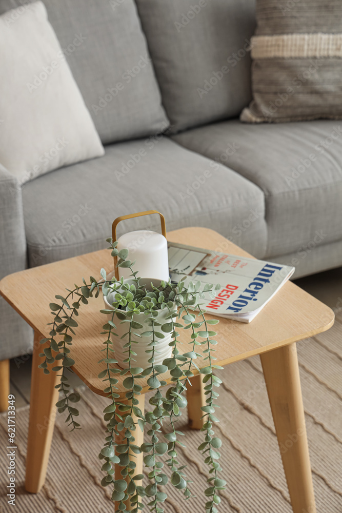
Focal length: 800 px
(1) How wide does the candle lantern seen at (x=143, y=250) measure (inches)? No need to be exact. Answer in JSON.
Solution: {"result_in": 4}
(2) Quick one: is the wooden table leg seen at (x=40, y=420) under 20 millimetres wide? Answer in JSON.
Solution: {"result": false}
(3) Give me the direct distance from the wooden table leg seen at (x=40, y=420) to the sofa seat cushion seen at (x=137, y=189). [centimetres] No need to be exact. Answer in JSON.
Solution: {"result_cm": 83}
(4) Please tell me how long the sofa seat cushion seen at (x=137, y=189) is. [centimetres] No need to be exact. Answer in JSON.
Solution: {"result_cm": 71}
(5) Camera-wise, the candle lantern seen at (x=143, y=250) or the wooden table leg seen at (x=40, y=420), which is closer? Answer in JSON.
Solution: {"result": "candle lantern"}
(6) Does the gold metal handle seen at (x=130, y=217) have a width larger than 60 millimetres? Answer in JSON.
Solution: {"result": true}
